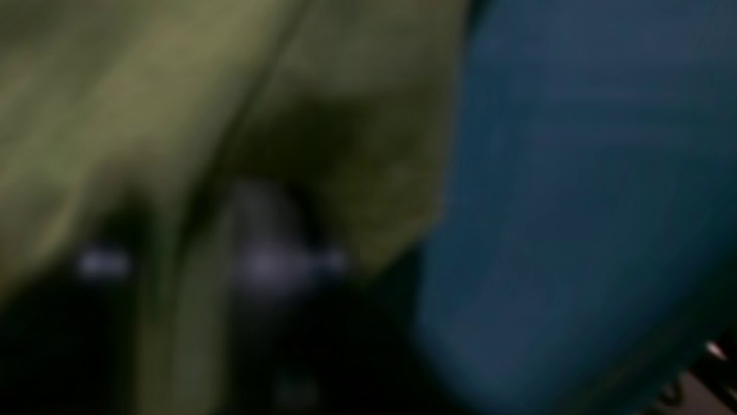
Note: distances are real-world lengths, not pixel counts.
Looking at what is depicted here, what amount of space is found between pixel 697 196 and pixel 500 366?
0.044 metres

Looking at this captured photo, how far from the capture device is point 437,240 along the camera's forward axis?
14.0cm

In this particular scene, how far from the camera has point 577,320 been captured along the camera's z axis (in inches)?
5.43

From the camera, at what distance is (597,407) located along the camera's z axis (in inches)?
5.73

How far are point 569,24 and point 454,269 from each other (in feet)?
0.154

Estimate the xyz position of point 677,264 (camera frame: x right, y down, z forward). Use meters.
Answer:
(0.052, 0.011, 0.136)

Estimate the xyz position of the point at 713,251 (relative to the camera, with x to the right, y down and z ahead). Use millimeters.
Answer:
(57, 9, 135)

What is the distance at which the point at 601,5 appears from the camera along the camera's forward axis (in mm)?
137

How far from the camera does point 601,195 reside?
5.39 inches

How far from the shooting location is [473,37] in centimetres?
13.8

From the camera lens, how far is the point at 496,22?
0.454 ft

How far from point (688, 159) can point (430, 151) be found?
0.139 ft

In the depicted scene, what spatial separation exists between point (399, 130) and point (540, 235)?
33 mm

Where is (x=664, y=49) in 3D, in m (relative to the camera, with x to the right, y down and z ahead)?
(0.048, -0.026, 0.135)

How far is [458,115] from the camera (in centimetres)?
13.8

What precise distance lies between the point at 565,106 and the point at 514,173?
1.4 cm

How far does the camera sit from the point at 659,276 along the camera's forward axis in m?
0.136
